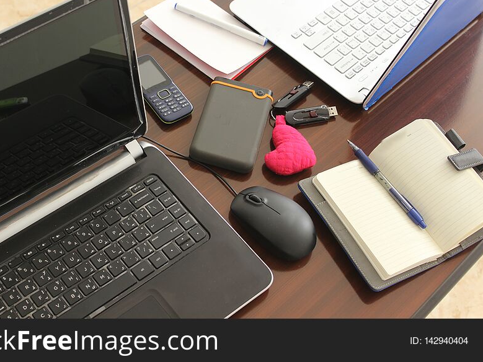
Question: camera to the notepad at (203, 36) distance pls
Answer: 102.2 cm

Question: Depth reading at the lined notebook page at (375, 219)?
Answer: 87.2 cm

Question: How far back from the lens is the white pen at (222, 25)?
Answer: 102.5 cm

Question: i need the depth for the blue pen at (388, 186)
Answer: 89.1 cm

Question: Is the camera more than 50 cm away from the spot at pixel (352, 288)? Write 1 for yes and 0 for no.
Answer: 1

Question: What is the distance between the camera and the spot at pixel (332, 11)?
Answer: 103.9 cm

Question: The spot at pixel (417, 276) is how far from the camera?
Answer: 86.7 cm

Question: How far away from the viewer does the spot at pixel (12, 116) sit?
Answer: 78.1 cm

